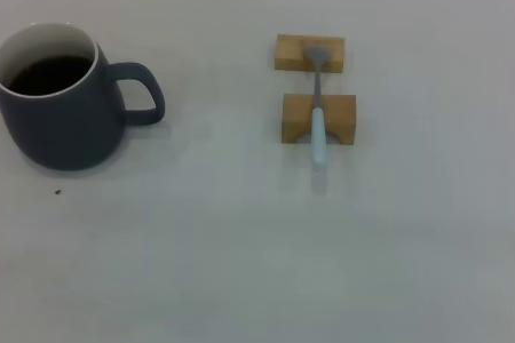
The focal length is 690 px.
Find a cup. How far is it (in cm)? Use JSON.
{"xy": [66, 117], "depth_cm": 52.1}
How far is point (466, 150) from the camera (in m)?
0.580
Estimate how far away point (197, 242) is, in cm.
53.3
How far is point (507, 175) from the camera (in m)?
0.568
